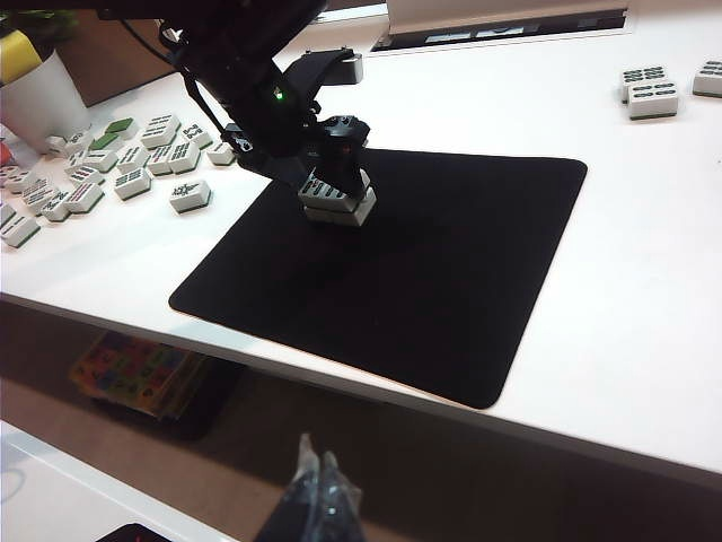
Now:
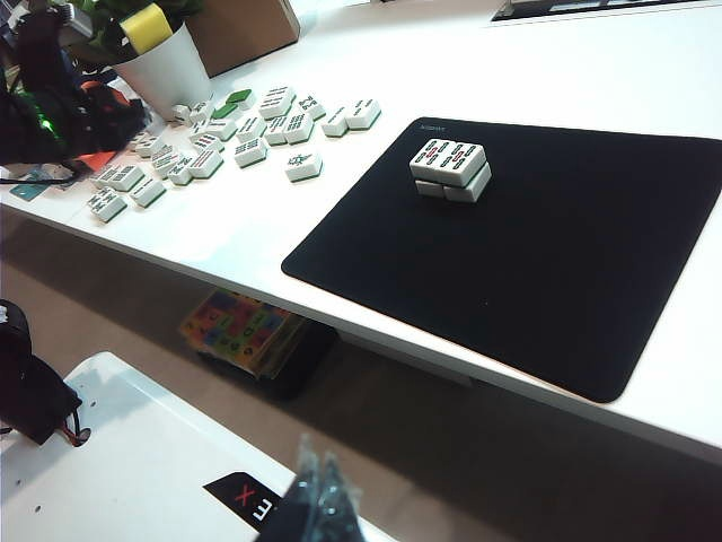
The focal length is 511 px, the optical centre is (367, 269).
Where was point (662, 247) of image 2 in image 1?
[526, 260]
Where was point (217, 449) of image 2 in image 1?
[106, 503]
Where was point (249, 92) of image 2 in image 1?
[131, 121]
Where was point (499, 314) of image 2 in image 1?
[387, 333]
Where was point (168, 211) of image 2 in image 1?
[43, 251]
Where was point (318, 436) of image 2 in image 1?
[230, 473]
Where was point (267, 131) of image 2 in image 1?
[151, 161]
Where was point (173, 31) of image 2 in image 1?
[42, 59]
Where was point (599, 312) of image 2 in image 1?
[476, 324]
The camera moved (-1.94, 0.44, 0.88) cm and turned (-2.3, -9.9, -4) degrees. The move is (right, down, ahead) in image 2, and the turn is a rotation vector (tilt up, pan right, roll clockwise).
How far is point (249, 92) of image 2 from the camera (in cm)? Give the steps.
In image 1: (131, 121)
Lens distortion: small
Without the rotation = (131, 121) rotated by (2.3, 9.9, 4) degrees = (240, 96)
Disparity in x = 240 - 249 = -9 px, too small to triangulate
Depth ≈ 92.1 cm
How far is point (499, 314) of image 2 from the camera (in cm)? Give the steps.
In image 1: (387, 333)
Lens distortion: small
Without the rotation = (387, 333) rotated by (2.3, 9.9, 4) degrees = (473, 318)
Disparity in x = 473 - 499 = -26 px
Pixels from centre = 473 - 367 = 106 px
Depth = (focal length * move right - pixels from centre * move ahead) / disparity = (511 * (-1.94) - 106 * 0.88) / (-26) = (-991.34 - 93.28) / (-26) = -1084.62 / (-26) = 41.7 cm
